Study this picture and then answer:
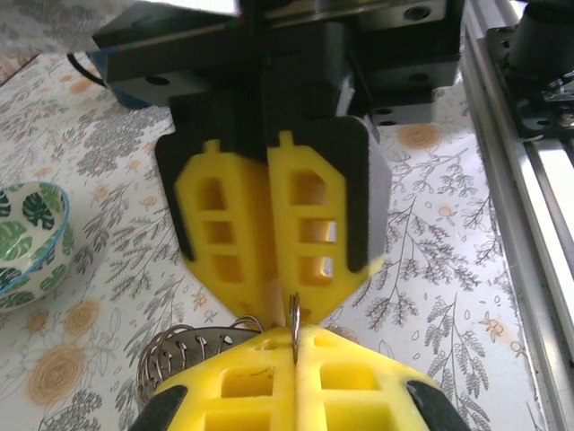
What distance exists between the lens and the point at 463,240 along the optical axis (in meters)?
0.260

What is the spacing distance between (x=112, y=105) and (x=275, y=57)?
47.7 centimetres

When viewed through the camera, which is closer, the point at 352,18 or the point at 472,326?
the point at 352,18

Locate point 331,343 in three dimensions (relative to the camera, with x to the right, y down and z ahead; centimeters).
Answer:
(0.9, 2.9, 8.0)

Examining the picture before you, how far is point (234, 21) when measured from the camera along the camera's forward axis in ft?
0.285

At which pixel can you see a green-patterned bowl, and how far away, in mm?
(31, 238), 316 mm

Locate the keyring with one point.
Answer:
[293,314]

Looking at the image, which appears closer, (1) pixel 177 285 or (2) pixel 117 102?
(1) pixel 177 285

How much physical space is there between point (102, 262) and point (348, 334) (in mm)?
219

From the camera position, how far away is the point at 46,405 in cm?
23.3

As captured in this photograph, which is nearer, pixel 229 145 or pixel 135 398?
pixel 229 145

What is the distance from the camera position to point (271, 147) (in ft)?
0.284

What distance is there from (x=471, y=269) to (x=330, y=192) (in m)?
0.203

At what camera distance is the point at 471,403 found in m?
0.195

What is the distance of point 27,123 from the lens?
19.09 inches

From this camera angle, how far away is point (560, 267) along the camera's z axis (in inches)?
9.33

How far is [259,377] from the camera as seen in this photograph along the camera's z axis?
73 mm

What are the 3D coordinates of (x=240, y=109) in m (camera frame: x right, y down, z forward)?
(-0.014, -0.030, 0.098)
